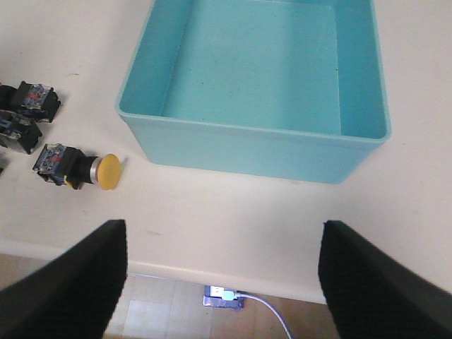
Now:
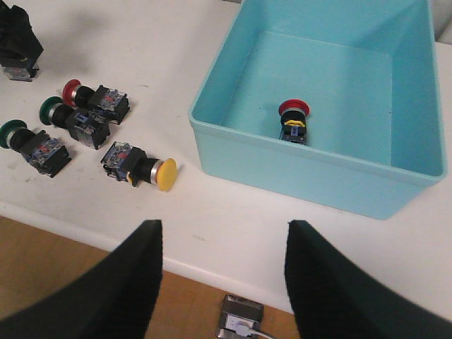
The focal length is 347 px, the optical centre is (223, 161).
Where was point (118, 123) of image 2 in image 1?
[49, 121]
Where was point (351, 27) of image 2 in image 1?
out of view
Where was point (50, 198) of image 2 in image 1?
out of view
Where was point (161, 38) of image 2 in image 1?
[86, 16]
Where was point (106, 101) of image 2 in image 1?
[31, 99]
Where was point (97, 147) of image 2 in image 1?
[29, 152]
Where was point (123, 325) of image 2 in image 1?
on the gripper
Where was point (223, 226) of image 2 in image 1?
[177, 216]
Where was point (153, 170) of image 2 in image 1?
[92, 169]
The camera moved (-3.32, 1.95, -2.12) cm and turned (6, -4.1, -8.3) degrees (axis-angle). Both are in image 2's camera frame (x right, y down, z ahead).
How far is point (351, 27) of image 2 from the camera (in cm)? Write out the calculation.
In image 1: out of view, so can't triangulate
Estimated depth: about 53.7 cm
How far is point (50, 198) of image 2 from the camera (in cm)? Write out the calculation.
In image 1: out of view, so can't triangulate
Estimated depth: about 39.9 cm
